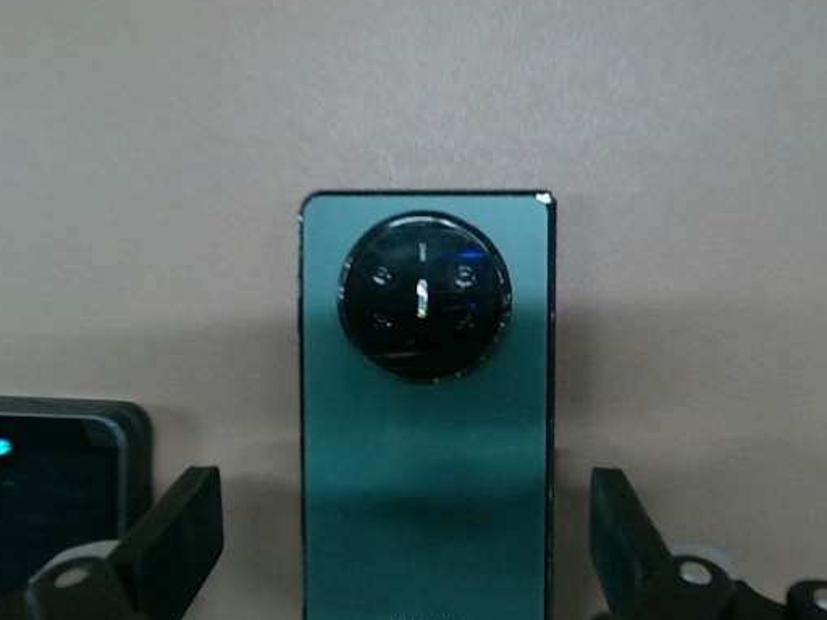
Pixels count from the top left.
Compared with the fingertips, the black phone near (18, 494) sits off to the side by 4.3 inches left.
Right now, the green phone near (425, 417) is 0.7 inches from the gripper tips.
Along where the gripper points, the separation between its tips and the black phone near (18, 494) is 0.4 inches.
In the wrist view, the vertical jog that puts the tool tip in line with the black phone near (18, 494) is 0.4 inches down.
